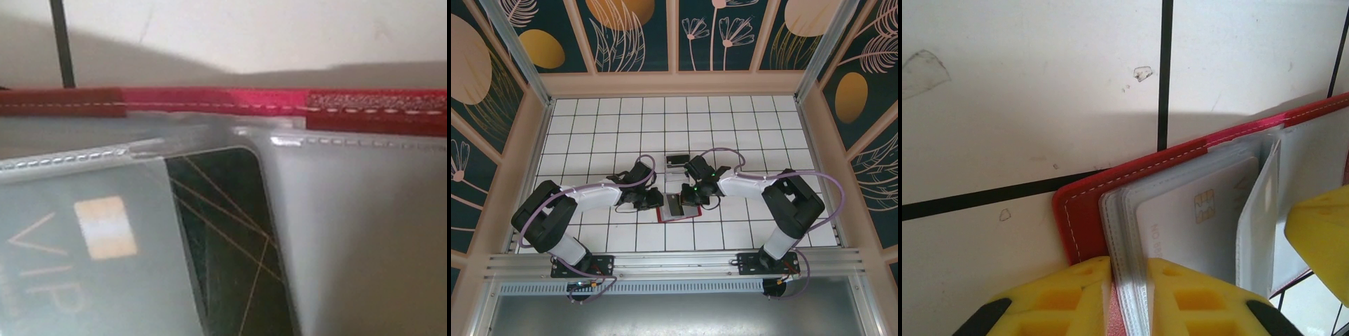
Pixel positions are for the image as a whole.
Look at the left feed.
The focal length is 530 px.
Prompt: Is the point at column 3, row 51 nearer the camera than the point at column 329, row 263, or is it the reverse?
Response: The point at column 329, row 263

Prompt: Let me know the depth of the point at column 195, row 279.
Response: Approximately 0.099 metres

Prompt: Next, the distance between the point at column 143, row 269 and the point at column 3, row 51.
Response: Approximately 0.062 metres

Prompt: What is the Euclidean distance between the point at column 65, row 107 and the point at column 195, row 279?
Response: Approximately 0.046 metres

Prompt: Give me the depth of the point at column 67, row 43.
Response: Approximately 0.113 metres

